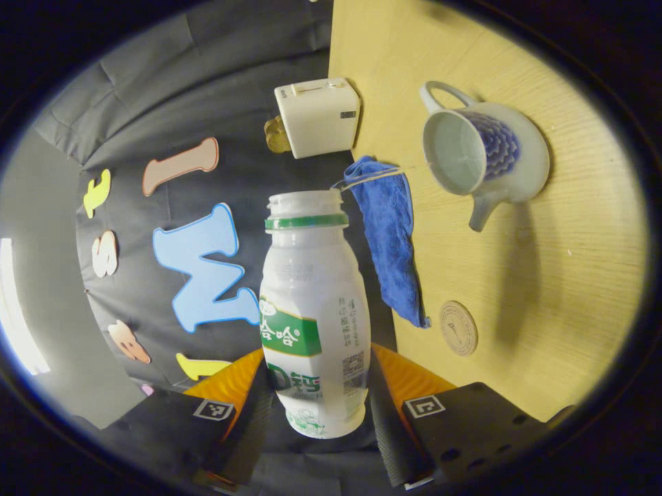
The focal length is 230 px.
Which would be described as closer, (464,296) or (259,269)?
(464,296)

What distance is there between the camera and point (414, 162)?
309 millimetres

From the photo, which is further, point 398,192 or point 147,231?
point 147,231

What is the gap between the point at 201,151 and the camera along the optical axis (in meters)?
0.559

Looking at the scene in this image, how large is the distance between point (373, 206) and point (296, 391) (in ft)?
1.459

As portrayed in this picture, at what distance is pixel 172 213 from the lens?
562 millimetres

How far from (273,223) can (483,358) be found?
1.067ft

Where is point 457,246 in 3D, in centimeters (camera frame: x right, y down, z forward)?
(17.4, -0.3, 26.8)

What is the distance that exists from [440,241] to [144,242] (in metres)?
0.843

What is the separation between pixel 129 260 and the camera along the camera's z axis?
557mm

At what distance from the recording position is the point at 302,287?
89 mm

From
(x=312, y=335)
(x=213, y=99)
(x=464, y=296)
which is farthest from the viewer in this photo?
(x=213, y=99)

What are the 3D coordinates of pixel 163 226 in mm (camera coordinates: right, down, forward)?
(-540, -82, 561)

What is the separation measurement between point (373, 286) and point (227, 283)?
0.403 meters

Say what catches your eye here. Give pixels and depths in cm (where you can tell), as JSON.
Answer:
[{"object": "round coaster", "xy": [458, 328], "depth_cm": 28.2}, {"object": "white water bottle", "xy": [314, 303]}, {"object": "blue-patterned teapot", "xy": [486, 158]}]

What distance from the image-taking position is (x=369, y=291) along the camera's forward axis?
588 mm

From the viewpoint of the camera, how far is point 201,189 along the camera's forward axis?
56.4cm

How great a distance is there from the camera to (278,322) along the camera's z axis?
3.59 inches
